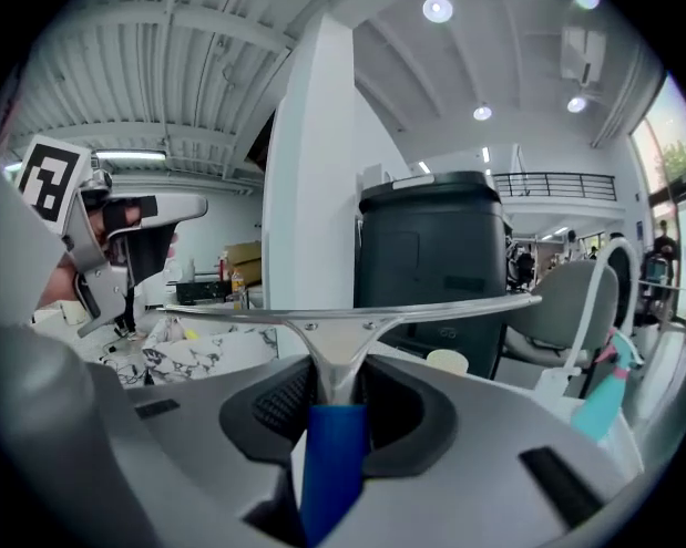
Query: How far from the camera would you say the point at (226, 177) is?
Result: 258.7 cm from the camera.
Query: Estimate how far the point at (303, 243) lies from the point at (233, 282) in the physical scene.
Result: Approximately 56.7 cm.
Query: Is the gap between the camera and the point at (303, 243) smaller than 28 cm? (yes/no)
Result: No
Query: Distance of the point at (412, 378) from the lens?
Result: It's 6.9 cm away.
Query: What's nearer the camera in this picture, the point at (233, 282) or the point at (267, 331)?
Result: The point at (267, 331), it seems.
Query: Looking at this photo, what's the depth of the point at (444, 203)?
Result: I'd say 43.8 cm.
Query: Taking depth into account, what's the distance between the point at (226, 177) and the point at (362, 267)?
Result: roughly 356.4 cm
